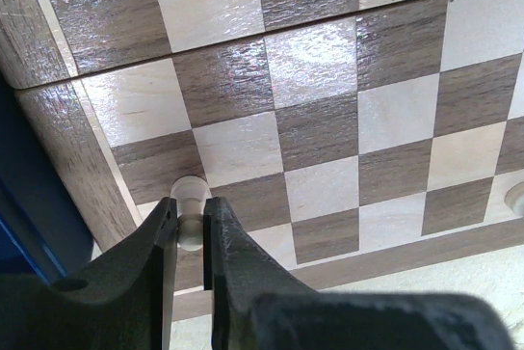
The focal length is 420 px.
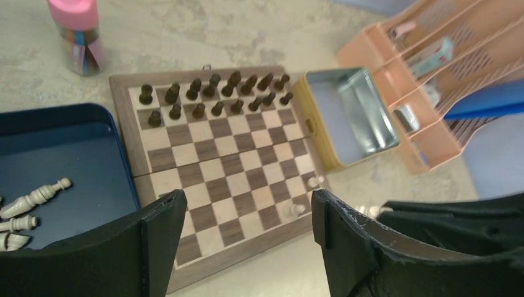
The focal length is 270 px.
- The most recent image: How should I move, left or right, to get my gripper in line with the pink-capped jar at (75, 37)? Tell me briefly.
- left
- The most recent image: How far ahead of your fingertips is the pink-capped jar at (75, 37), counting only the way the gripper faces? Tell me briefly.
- Around 21.1 cm forward.
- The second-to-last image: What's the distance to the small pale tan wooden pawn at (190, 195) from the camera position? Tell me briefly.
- 15.7 cm, roughly.
